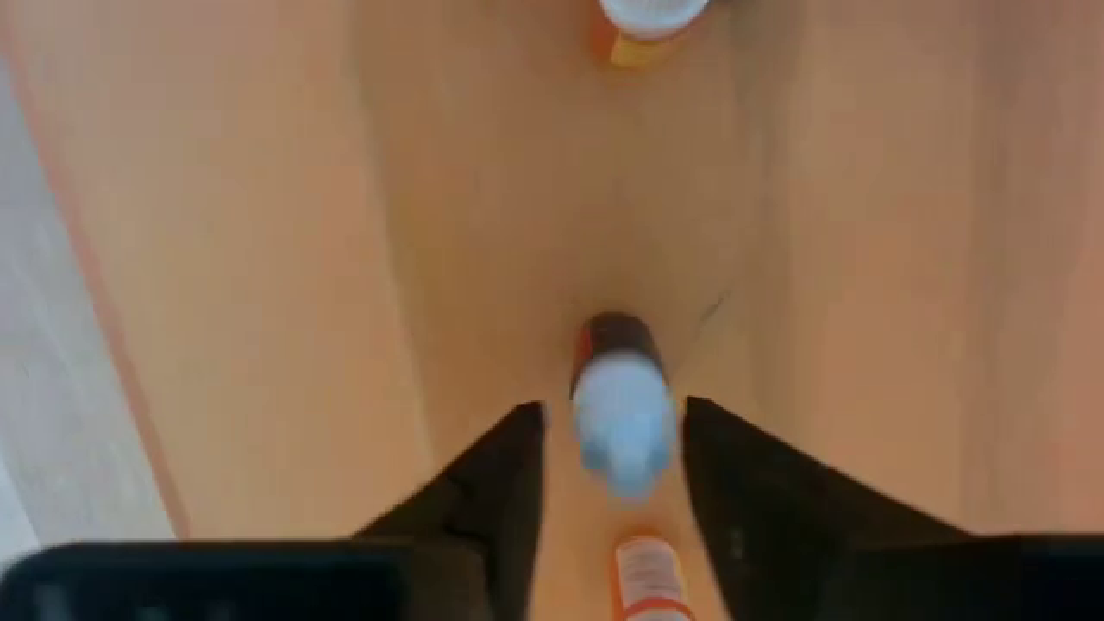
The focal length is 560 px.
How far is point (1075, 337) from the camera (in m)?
0.124
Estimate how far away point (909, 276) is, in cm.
12.1
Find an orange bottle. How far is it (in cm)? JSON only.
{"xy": [649, 585], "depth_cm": 12.5}
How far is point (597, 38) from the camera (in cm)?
10.8
